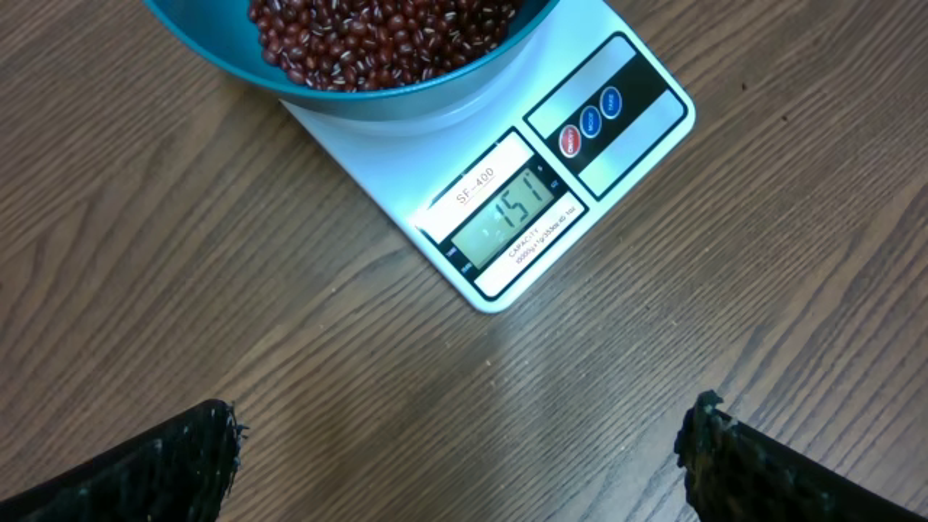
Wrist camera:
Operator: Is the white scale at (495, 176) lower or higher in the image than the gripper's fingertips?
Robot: higher
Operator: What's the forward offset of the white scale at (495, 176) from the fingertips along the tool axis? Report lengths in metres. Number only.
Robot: 0.152
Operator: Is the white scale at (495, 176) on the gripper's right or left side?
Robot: right
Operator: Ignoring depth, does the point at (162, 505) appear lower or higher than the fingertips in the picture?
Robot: lower
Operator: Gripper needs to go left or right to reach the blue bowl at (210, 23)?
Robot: left
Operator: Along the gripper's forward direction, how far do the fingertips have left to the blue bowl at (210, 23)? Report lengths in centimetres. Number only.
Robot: 13.3
